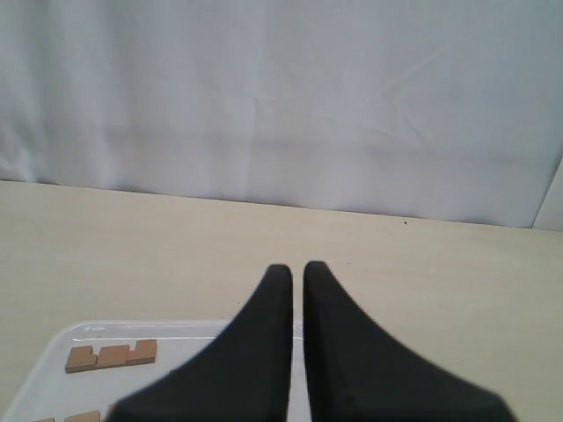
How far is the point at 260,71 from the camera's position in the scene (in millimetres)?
628

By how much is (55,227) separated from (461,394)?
2.202 ft

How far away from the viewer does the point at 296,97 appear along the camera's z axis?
641 millimetres

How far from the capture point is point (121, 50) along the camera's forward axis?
0.638m

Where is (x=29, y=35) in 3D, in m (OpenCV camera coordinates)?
(-0.371, -0.233, 0.646)

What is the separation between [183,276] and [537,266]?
0.470 metres

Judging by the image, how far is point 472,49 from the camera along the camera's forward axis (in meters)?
0.583

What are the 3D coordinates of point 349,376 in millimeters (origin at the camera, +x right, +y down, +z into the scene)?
(10, 26, 62)

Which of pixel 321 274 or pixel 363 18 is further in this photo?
pixel 363 18

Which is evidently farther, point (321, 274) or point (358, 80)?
point (358, 80)

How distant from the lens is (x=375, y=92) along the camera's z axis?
2.050 feet

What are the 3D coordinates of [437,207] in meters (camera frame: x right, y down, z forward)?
(0.253, 0.022, 0.702)

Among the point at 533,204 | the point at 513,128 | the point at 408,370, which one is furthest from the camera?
the point at 533,204

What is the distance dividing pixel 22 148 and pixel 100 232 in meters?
0.257

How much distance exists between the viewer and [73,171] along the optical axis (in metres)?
0.755

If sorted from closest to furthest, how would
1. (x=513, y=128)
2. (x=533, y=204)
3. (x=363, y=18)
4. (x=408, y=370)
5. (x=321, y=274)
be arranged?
(x=408, y=370), (x=321, y=274), (x=363, y=18), (x=513, y=128), (x=533, y=204)

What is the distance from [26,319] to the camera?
0.445m

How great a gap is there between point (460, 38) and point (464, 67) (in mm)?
40

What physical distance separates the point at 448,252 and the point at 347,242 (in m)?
0.140

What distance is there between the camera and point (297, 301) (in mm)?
492

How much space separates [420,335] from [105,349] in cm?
31.1

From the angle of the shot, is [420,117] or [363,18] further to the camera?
[420,117]

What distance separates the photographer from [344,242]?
0.630 meters
